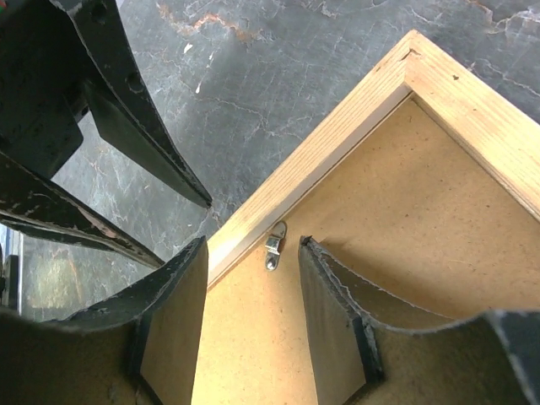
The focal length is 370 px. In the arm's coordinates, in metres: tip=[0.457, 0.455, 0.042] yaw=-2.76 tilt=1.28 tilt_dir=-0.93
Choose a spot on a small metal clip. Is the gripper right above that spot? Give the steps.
Small metal clip: at (278, 234)
Spot straight below the gripper: (282, 250)
Offset right in the image ≈ -0.002 m
Offset up in the image ≈ 0.008 m
Image right, in the arm's axes = (cos(yaw), sin(yaw)) = (cos(-2.76), sin(-2.76)) = (-0.928, -0.372)
Image up, in the arm's axes = (-sin(yaw), cos(yaw)) = (0.372, -0.928)
Move = offset right × image right + offset up × image up = -0.002 × (-0.928, -0.372) + 0.008 × (0.372, -0.928) = (0.005, -0.007) m
Target = tip + move = (0.457, 0.455) + (0.005, -0.007) = (0.462, 0.448) m
Length of the move = √(0.005² + (-0.007)²) = 0.009 m
Lined up (within 0.02 m)? 0.009 < 0.02, so yes
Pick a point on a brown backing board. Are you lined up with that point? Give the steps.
Brown backing board: at (409, 213)
Spot straight below the gripper: (282, 250)
Offset right in the image ≈ 0.058 m
Offset up in the image ≈ 0.007 m
Image right, in the arm's axes = (cos(yaw), sin(yaw)) = (cos(-2.76), sin(-2.76)) = (-0.928, -0.372)
Image up, in the arm's axes = (-sin(yaw), cos(yaw)) = (0.372, -0.928)
Move = offset right × image right + offset up × image up = 0.058 × (-0.928, -0.372) + 0.007 × (0.372, -0.928) = (-0.051, -0.028) m
Target = tip + move = (0.457, 0.455) + (-0.051, -0.028) = (0.406, 0.427) m
Length of the move = √((-0.051)² + (-0.028)²) = 0.058 m
Lined up (within 0.02 m)? 0.058 ≥ 0.02, so no
